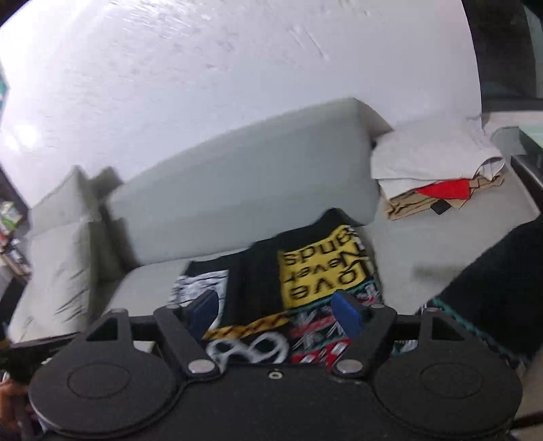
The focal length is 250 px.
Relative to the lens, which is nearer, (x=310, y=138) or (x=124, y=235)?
(x=310, y=138)

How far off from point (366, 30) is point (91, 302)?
1163 mm

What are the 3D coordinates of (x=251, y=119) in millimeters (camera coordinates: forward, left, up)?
(631, 65, 311)

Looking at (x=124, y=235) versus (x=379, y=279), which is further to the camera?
(x=124, y=235)

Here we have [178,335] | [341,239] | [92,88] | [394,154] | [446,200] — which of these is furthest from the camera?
[92,88]

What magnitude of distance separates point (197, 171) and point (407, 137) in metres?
0.51

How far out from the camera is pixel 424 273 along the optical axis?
0.33m

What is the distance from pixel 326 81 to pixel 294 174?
0.25 meters

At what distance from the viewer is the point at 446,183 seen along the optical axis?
1.144ft

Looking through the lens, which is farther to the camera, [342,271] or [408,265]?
[342,271]

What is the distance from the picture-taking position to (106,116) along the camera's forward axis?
67.7cm

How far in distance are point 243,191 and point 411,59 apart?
536 mm

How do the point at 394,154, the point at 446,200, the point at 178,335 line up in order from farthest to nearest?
the point at 394,154 → the point at 446,200 → the point at 178,335

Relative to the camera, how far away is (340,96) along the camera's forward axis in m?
0.54

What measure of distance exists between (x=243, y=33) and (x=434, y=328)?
665mm

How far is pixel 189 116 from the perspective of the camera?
2.128ft

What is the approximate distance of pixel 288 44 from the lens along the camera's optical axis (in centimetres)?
47.3

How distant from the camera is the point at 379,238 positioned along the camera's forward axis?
462mm

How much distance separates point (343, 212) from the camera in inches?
21.35

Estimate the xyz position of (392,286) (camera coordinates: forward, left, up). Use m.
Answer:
(0.376, -0.189, -0.083)

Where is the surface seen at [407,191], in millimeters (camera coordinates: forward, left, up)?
(390, -227, 75)

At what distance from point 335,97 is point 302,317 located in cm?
50.6

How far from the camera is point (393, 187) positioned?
40.4 centimetres
